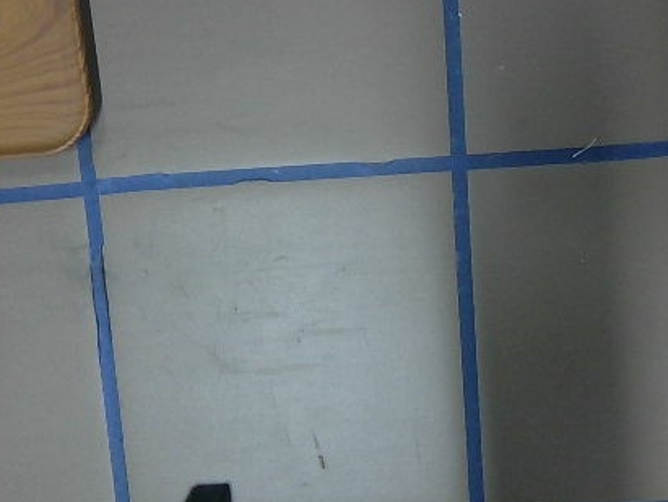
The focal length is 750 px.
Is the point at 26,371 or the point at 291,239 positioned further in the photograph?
the point at 26,371

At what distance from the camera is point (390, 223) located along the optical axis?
48.5 cm

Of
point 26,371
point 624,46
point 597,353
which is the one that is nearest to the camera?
point 624,46

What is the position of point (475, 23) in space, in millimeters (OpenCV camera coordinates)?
(88, -143, 461)

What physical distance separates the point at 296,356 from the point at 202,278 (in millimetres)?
81

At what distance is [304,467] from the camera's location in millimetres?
516

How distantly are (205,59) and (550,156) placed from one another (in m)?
0.228

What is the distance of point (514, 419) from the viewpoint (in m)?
0.494

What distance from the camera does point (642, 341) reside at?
0.476 meters

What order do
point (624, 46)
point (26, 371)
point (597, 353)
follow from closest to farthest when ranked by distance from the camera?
point (624, 46), point (597, 353), point (26, 371)

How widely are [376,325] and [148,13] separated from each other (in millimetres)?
247

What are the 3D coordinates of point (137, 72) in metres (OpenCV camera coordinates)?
(-0.125, -0.115, 0.491)

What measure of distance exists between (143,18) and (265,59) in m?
0.081

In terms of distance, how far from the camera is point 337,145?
18.97 inches

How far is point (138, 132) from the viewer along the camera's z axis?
49.6cm

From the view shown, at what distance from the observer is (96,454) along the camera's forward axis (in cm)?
53.2

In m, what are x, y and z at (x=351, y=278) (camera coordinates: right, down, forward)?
(0.012, 0.018, 0.493)

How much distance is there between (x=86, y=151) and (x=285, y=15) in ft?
0.513

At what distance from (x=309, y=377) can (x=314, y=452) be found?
0.052 m

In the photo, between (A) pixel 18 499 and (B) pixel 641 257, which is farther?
(A) pixel 18 499

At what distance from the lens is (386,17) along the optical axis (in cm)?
46.7

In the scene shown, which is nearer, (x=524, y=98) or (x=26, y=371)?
(x=524, y=98)

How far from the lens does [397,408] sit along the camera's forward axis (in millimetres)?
502
